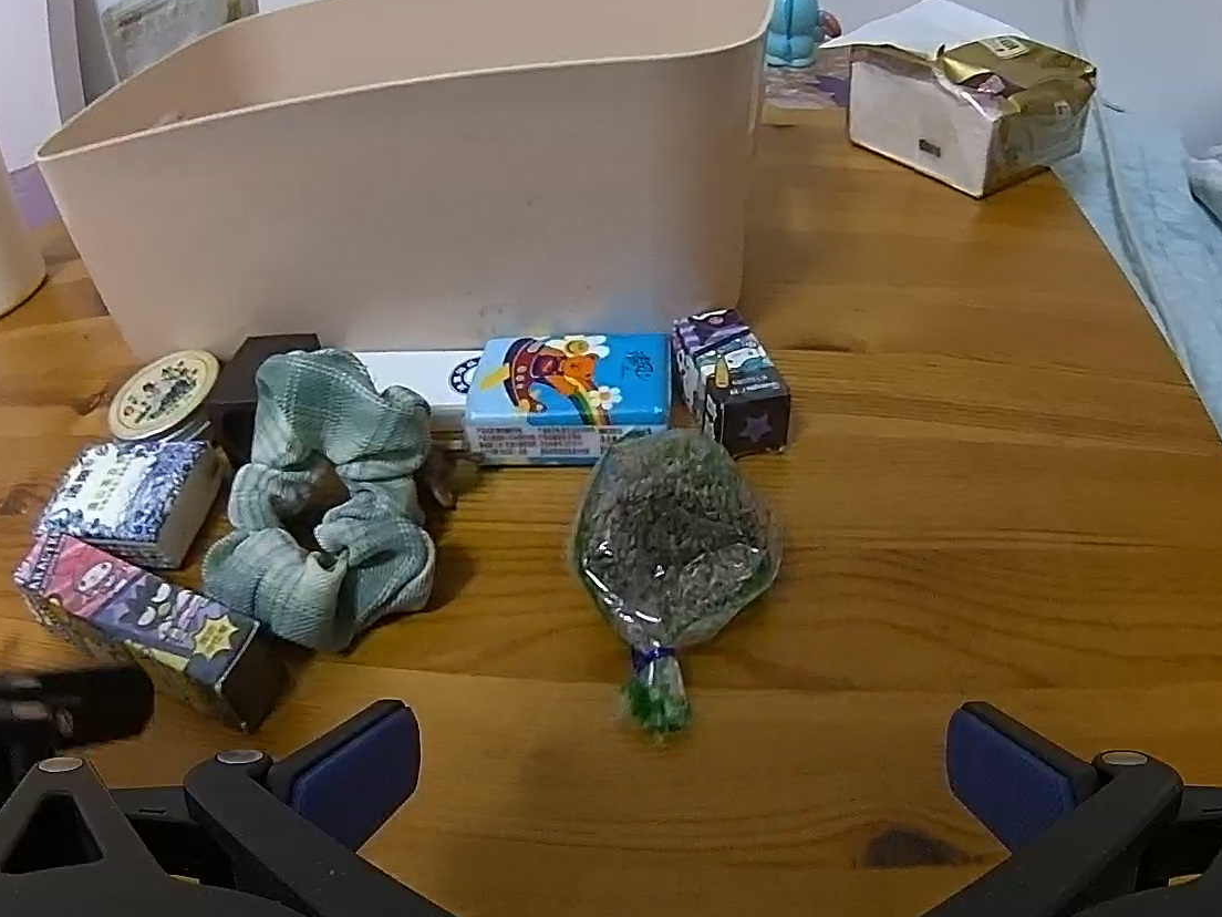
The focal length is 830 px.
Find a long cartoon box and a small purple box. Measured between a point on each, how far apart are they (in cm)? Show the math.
Long cartoon box: pixel (149, 626), depth ≈ 19.5 cm
Small purple box: pixel (733, 379), depth ≈ 26.2 cm
Difference in the image plane ≈ 18.2 cm
Depth difference = 26.2 - 19.5 = 6.7 cm
Distance = √(difference in the image plane² + depth difference²) = √(18.2² + 6.7²) = 19.4 cm
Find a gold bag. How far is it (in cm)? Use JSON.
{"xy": [974, 111], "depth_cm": 38.0}
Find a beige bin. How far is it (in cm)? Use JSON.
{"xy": [437, 161], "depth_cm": 23.2}
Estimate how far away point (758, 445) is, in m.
0.269
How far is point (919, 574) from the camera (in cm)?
23.7
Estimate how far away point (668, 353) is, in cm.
27.7
